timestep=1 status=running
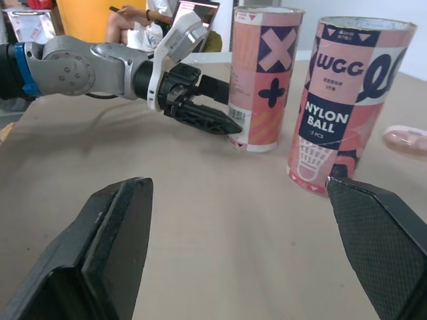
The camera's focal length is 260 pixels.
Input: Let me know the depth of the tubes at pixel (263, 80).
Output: about 261 millimeters
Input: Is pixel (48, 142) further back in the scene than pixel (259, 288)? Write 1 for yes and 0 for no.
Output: 1
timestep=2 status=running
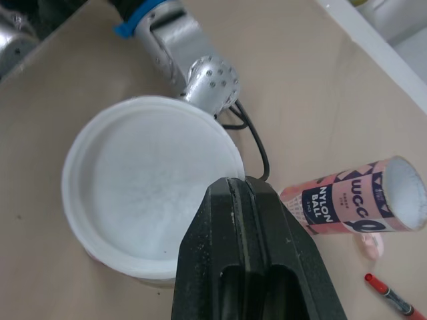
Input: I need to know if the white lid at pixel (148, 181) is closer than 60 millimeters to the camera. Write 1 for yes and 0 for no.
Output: 0
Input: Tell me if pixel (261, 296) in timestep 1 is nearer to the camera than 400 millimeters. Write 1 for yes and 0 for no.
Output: 1
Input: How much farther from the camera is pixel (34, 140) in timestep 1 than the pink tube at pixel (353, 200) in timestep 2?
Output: 59 millimeters
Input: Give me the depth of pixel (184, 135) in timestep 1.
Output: about 325 millimeters
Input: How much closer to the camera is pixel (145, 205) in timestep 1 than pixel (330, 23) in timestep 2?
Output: 433 millimeters
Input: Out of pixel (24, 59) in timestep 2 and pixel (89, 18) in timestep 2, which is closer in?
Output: pixel (24, 59) in timestep 2
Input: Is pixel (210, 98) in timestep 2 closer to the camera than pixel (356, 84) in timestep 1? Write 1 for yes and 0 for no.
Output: 0
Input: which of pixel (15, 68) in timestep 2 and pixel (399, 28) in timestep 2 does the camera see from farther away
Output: pixel (399, 28) in timestep 2
